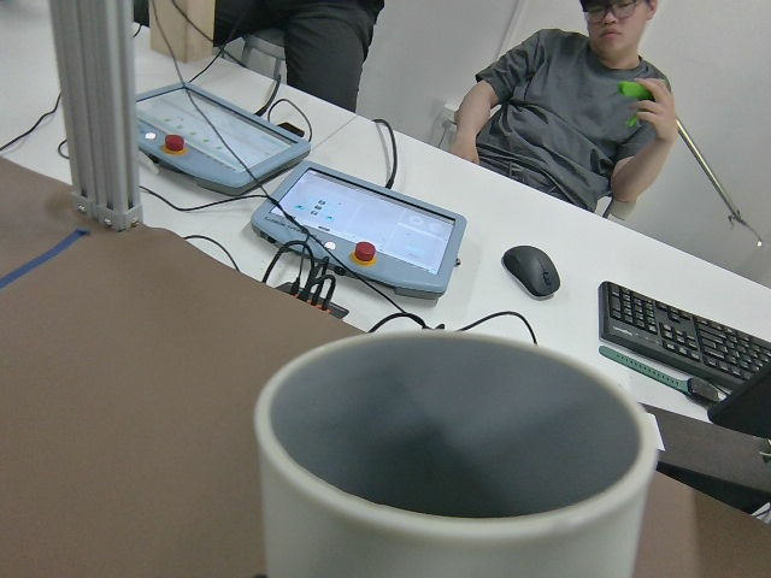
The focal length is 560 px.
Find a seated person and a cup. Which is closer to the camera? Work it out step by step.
Seated person: at (580, 96), depth ≈ 155.1 cm
Cup: at (452, 481), depth ≈ 15.1 cm
Depths: 15.1 < 155.1
Answer: cup
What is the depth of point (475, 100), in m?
1.623
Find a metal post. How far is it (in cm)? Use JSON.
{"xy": [96, 108], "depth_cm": 50.5}
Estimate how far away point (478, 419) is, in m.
0.146
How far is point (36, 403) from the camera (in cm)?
42.7
